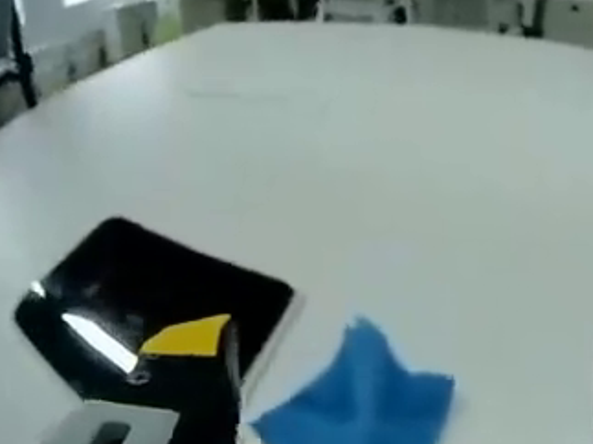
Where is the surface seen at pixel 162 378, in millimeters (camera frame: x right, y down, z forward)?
(-34, 38, 85)

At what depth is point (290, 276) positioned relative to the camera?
0.951 ft

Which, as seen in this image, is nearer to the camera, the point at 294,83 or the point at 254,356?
the point at 254,356

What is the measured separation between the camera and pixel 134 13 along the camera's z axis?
4.236m

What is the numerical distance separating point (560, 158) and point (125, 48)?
5.215 metres

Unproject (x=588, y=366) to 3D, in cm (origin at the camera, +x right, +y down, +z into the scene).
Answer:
(16.8, 10.0, 17.8)

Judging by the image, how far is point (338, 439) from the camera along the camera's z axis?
0.581 ft

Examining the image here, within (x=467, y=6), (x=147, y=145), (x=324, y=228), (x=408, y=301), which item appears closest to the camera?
(x=408, y=301)

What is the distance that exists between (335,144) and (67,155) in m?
0.416

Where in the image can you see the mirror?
[153,296]

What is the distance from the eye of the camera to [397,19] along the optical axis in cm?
193.7

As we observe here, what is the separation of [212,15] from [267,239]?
425.4cm

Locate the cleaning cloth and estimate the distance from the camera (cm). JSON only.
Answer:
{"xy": [357, 424], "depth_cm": 18.0}

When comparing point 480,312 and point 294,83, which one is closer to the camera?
point 480,312

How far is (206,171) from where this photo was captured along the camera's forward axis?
428mm

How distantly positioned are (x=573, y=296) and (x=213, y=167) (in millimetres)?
375

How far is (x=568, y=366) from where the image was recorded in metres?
0.183

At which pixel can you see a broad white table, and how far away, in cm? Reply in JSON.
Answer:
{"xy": [525, 182], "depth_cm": 33.3}

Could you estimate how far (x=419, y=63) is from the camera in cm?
66.7

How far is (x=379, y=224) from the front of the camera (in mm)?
320
